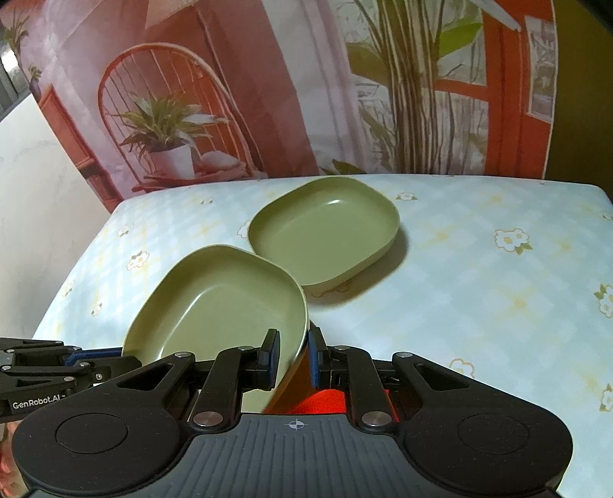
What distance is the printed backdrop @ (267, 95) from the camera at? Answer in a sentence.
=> In this image, the depth of the printed backdrop @ (267, 95) is roughly 39.9 centimeters.
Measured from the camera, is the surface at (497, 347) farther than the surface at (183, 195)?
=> No.
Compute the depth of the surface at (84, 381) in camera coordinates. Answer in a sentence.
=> Along the camera's viewing axis, the surface at (84, 381) is 14.9 centimeters out.
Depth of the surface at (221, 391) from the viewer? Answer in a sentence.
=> Measured from the camera, the surface at (221, 391) is 6.6 centimeters away.
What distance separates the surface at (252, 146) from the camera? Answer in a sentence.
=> The camera's distance to the surface at (252, 146) comes out to 49.9 centimeters.
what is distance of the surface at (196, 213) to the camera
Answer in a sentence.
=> From the lens, the surface at (196, 213) is about 43.8 centimeters away.
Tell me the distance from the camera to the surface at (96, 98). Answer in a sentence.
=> The surface at (96, 98) sits 47.7 centimeters from the camera.
